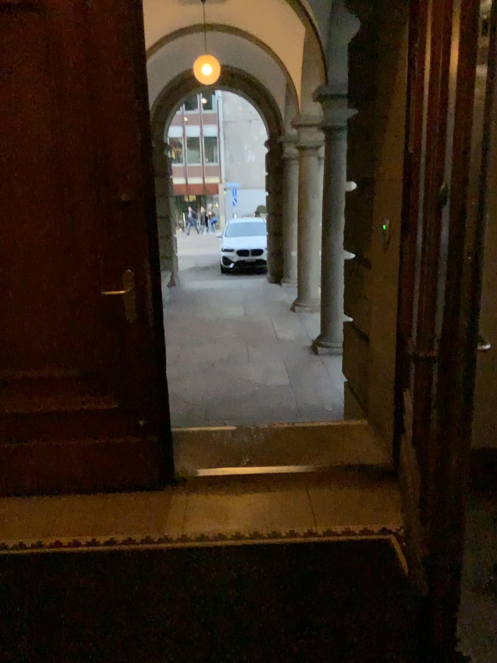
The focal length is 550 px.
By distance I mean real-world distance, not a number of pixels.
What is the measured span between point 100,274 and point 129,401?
63cm

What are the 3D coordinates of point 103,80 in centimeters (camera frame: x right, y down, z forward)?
(-62, -104, 234)

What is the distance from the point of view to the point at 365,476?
9.22 feet

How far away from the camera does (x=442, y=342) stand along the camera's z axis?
56.0 inches

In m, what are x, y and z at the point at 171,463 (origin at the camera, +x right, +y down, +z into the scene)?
(-0.41, 0.74, 2.91)

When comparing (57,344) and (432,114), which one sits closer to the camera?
(432,114)

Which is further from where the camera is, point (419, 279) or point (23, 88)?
point (23, 88)

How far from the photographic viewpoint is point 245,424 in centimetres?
336

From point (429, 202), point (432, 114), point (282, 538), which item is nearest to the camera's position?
point (432, 114)

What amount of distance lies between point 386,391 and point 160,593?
1629mm

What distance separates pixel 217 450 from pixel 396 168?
1769mm

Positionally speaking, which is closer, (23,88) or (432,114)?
(432,114)

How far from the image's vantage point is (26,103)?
7.81ft

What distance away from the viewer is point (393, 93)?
2.57m

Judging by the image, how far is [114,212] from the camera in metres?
2.47

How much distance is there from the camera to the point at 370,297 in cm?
325

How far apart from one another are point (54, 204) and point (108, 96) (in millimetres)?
535

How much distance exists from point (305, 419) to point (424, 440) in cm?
172

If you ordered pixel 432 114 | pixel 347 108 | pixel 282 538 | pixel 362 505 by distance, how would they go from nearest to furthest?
pixel 432 114 < pixel 282 538 < pixel 362 505 < pixel 347 108

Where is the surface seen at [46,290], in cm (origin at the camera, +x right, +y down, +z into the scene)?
(-94, -16, 258)

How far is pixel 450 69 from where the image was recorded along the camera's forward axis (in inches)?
52.3

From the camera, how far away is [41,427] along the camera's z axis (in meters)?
2.71

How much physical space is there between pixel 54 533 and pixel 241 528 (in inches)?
32.5
